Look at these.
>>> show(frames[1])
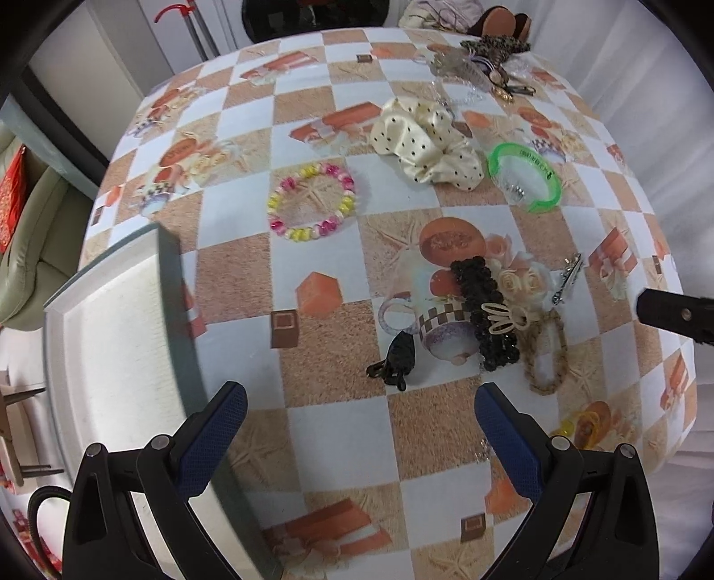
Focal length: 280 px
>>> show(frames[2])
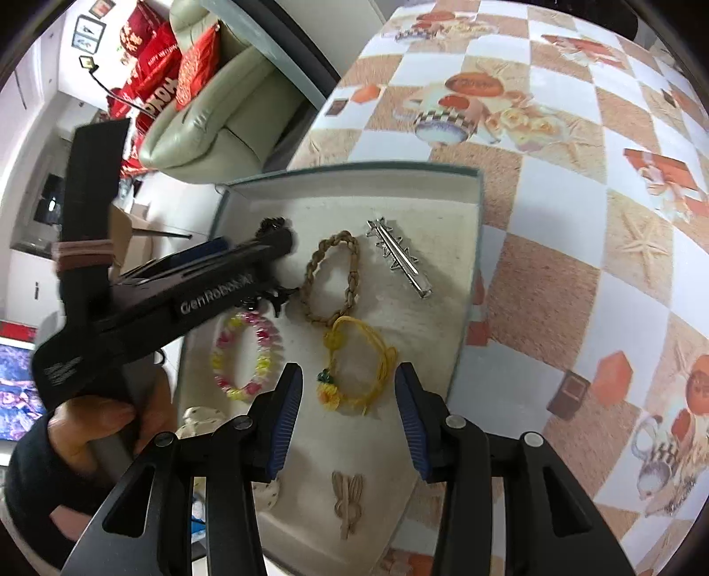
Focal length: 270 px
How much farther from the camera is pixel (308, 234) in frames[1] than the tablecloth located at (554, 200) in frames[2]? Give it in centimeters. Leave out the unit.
6.3
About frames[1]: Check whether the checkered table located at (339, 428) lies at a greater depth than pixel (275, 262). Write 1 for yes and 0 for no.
0
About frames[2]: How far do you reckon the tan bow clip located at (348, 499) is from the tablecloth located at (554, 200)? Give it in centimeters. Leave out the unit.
23.8
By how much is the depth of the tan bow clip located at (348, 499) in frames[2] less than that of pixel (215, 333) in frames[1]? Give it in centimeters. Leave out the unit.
2.8
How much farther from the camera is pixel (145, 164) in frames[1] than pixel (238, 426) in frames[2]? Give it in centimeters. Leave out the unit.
14.6
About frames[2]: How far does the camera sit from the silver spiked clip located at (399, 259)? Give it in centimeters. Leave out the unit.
16.1
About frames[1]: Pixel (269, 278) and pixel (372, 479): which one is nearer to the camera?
pixel (372, 479)
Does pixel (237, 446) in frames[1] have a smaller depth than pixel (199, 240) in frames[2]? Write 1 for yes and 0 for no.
1
